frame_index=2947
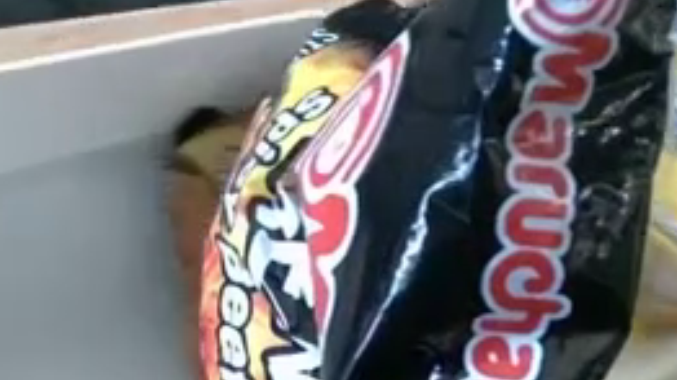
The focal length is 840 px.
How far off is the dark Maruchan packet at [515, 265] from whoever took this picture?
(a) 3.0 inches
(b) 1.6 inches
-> a
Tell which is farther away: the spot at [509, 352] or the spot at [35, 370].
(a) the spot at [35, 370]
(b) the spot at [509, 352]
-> a
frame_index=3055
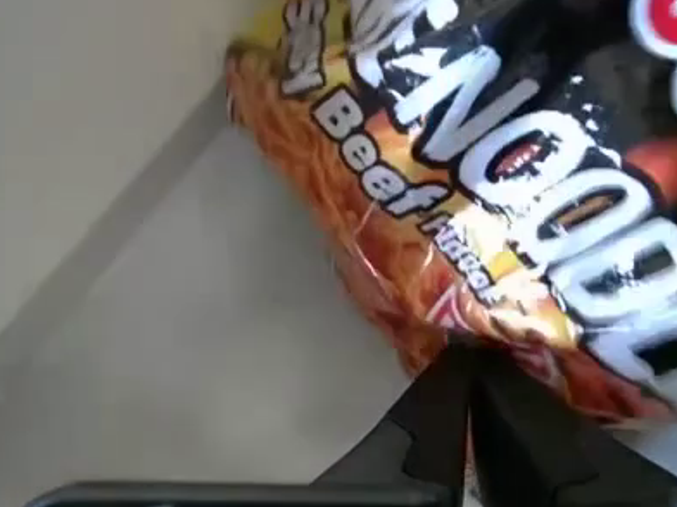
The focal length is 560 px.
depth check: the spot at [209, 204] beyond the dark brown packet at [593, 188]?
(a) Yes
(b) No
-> a
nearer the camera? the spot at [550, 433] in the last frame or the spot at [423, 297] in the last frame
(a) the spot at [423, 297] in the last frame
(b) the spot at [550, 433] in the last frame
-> b
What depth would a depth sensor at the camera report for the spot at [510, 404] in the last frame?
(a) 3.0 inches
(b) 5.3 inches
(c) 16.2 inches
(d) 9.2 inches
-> a
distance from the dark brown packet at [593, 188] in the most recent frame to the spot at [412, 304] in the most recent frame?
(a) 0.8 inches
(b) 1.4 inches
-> b
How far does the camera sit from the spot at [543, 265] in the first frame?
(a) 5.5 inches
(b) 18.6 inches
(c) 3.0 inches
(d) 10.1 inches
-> c
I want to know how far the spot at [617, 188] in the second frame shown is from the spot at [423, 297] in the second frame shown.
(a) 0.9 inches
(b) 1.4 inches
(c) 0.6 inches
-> b
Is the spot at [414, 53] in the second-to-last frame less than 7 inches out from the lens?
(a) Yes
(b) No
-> a
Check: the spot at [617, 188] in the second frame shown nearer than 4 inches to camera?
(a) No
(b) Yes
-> b
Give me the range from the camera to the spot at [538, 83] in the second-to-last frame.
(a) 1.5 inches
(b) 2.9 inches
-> b
